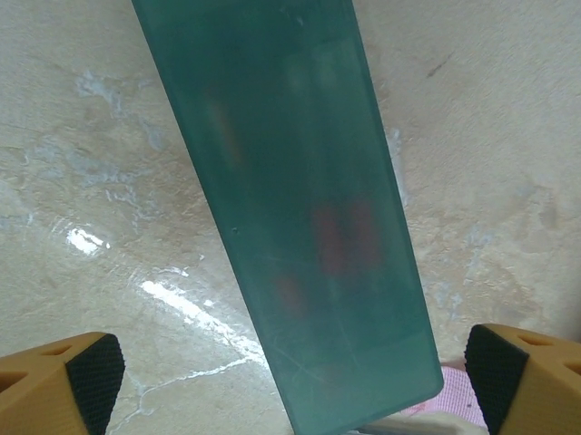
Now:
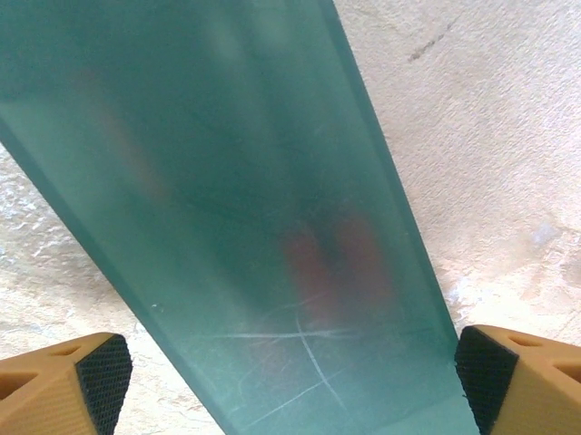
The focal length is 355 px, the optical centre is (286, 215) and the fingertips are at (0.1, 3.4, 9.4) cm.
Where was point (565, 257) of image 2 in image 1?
[541, 208]
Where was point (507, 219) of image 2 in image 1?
[498, 180]
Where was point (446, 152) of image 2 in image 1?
[454, 135]
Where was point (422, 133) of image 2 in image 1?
[438, 123]
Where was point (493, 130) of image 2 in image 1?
[482, 119]
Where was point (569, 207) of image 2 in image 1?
[539, 171]
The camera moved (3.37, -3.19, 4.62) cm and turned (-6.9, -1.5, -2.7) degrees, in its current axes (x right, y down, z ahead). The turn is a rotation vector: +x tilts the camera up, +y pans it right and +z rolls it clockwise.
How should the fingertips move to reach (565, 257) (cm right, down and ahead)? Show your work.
Same point in image 1: (541, 208)
Lens distortion: small
Without the rotation = (541, 208) rotated by (6.9, 1.5, 2.7) degrees = (558, 177)
Shift in y = 177 - 257 = -80 px
Pixels from centre = 177 - 215 = -38 px
Depth = (focal length * move down - pixels from centre * move ahead) / shift = (355 * (-3.19) - (-38) * 4.62) / (-80) = (-1132.45 - (-175.56)) / (-80) = -956.89 / (-80) = 12.0 cm
Right of the camera ≈ 9.6 cm
Down from the camera ≈ 1.5 cm
From the fingertips = (right, down, depth) - fingertips = (9.6, 1.5, 12.0) - (0.1, 3.4, 9.4) = (9.5, -1.9, 2.6) cm
Would closing now pinch that exact spot? no
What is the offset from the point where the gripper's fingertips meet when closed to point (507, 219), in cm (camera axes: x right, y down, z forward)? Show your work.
Same point in image 1: (498, 180)
Lens distortion: small
Without the rotation = (498, 180) rotated by (6.9, 1.5, 2.7) degrees = (517, 146)
Shift in y = 146 - 219 = -73 px
Pixels from centre = 146 - 215 = -69 px
Depth = (focal length * move down - pixels from centre * move ahead) / shift = (355 * (-3.19) - (-69) * 4.62) / (-73) = (-1132.45 - (-318.78)) / (-73) = -813.67 / (-73) = 11.1 cm
Right of the camera = (x - centre x) * depth / focal length = (507 - 286) * 11.1 / 355 = 6.9 cm
Down from the camera = (y - centre y) * depth / focal length = (219 - 215) * 11.1 / 355 = 0.1 cm
From the fingertips = (right, down, depth) - fingertips = (6.9, 0.1, 11.1) - (0.1, 3.4, 9.4) = (6.8, -3.3, 1.7) cm
Would closing now pinch that exact spot? no
